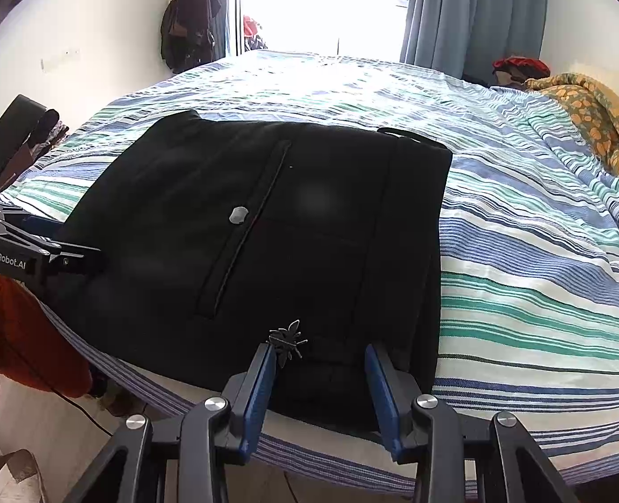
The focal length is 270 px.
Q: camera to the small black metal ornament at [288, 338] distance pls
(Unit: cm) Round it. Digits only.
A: 12
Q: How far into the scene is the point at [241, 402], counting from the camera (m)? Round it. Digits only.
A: 0.07
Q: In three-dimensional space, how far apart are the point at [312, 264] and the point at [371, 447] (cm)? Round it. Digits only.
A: 10
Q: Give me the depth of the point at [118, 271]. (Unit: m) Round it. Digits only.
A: 0.15
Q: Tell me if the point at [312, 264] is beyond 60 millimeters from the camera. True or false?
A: true
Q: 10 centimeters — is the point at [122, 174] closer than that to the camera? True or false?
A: false
